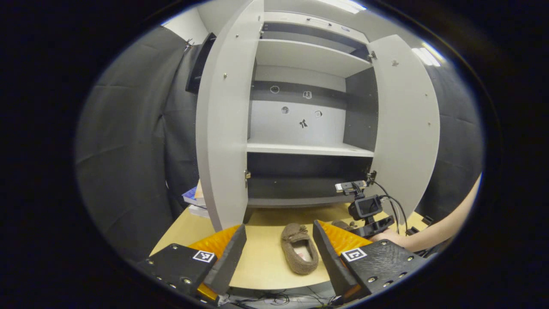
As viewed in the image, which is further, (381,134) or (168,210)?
(168,210)

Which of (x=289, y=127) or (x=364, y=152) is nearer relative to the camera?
(x=364, y=152)

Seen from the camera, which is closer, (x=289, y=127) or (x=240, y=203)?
(x=240, y=203)

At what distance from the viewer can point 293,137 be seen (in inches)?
25.73

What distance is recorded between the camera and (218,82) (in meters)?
0.136

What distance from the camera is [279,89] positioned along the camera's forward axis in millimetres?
587

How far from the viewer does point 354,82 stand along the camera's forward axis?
0.526 meters

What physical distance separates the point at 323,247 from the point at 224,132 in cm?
20.8

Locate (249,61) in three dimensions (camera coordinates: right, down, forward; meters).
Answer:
(-0.072, -0.294, 0.286)

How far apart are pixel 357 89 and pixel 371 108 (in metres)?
0.167

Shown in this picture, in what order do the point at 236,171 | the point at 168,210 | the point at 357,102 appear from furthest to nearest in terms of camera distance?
the point at 168,210 > the point at 357,102 > the point at 236,171

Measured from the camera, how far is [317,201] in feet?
1.544

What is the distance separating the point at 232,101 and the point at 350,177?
619mm

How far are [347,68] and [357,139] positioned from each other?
41.3 centimetres

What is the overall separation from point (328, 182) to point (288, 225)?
12.33 inches

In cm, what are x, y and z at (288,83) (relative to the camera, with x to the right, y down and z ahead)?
(6.3, -39.6, 58.2)

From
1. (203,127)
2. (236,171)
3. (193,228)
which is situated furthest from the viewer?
(193,228)

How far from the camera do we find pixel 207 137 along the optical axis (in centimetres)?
13.7

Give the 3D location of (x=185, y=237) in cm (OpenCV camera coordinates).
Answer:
(-33.3, 34.7, 33.3)

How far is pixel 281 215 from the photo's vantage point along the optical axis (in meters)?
0.502

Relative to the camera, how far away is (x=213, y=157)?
0.160 meters

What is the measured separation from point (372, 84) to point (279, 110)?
1.540ft

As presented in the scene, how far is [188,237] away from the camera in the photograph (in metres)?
0.338
